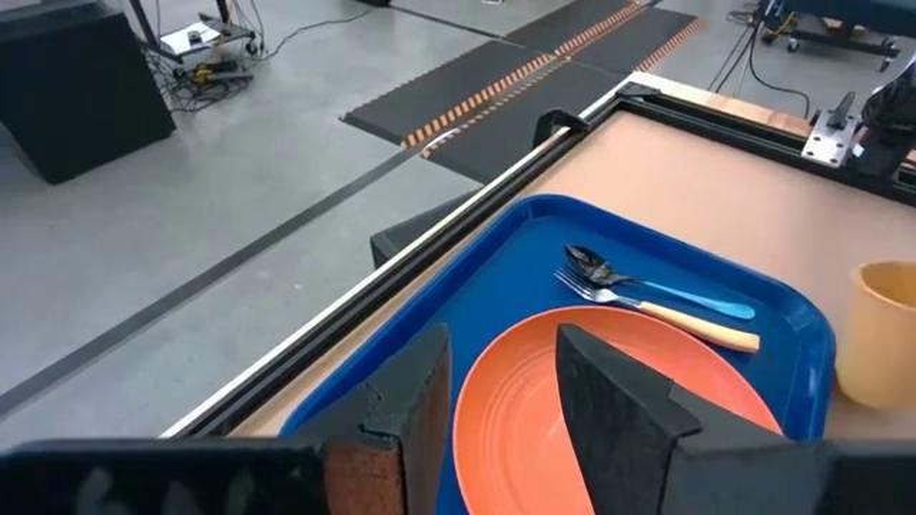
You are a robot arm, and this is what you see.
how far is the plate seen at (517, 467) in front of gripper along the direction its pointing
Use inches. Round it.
Something like 8in.

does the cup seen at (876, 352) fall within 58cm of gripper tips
Yes

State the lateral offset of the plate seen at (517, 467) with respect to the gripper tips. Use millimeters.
Roughly 33mm right for the plate seen at (517, 467).

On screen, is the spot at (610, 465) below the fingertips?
Yes.

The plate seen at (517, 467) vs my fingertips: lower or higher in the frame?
In the frame, the plate seen at (517, 467) appears lower than the fingertips.

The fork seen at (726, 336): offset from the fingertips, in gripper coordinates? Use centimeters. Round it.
It's 25cm right, 17cm down and 31cm forward.

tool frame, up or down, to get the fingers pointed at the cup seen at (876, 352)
The gripper should go down.

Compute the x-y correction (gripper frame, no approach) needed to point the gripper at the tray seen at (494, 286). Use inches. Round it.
Shift 1in right and 6in down.

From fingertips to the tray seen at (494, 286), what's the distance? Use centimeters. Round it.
It measures 42cm.

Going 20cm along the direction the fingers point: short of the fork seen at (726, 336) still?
Yes

